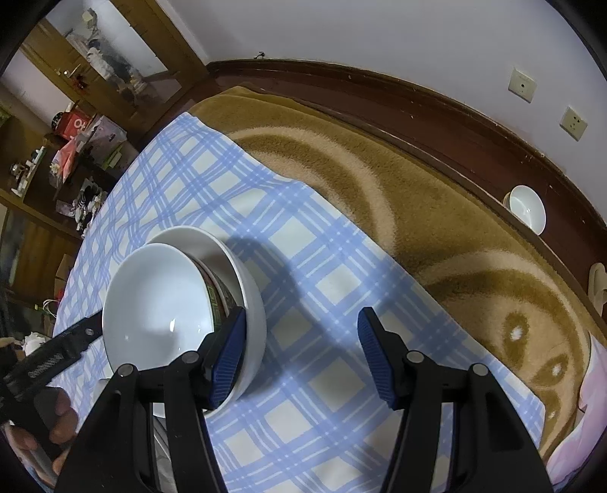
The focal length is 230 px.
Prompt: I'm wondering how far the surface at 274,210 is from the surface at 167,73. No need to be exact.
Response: 202 cm

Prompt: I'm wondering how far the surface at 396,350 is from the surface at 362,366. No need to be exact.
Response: 7 cm

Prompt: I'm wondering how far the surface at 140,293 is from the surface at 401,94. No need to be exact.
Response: 102 cm

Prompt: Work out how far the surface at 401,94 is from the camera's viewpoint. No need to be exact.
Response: 72 cm

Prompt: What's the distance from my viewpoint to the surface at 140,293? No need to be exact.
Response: 14 cm

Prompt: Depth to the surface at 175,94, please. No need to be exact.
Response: 138 cm

